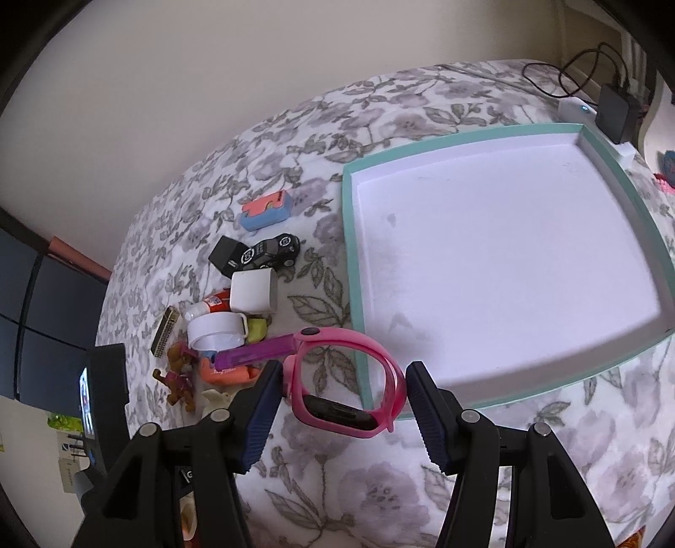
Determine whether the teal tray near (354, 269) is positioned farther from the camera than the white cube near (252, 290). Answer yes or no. no
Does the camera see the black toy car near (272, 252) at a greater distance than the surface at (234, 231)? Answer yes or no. no
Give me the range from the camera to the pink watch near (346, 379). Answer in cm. 20.1 centimeters
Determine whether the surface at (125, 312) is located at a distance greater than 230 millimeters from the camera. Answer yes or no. yes
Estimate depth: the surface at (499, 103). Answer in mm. 224 millimeters
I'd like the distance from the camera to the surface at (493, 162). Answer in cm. 20.4 centimeters
